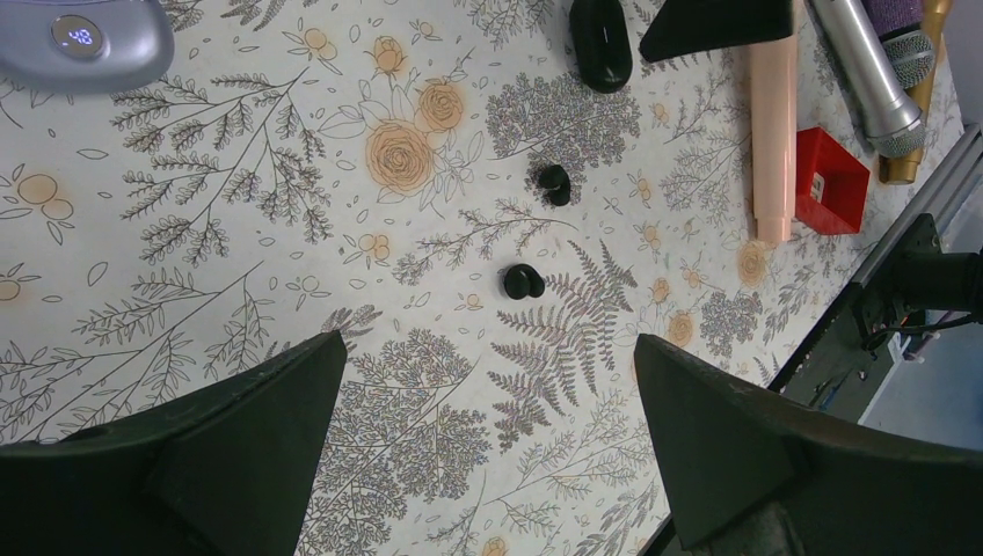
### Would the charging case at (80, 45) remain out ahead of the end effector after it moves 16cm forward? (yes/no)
No.

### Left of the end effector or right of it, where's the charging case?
left

